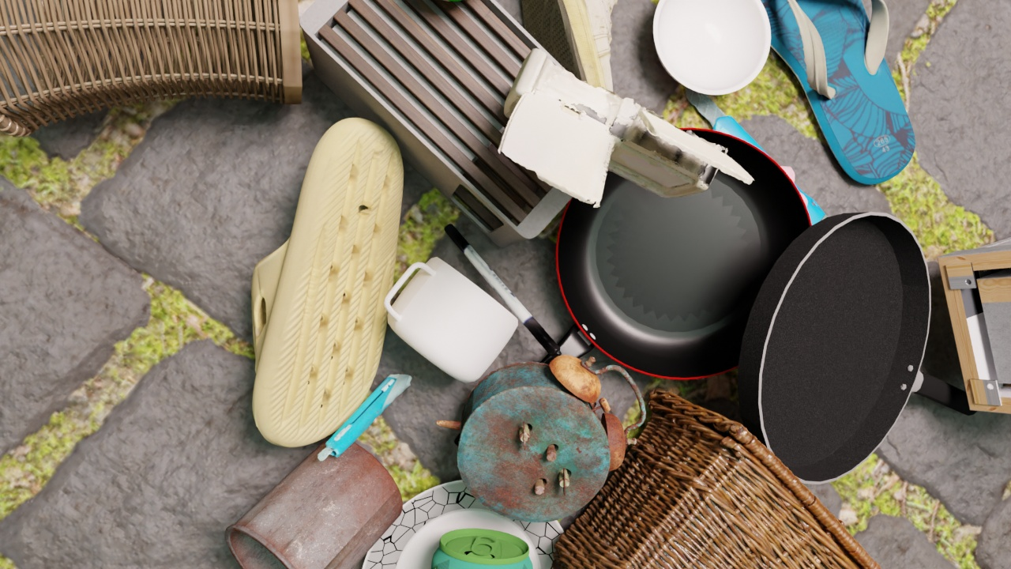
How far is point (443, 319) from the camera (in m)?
0.552
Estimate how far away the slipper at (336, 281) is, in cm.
58.4
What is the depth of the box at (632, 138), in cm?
45.6
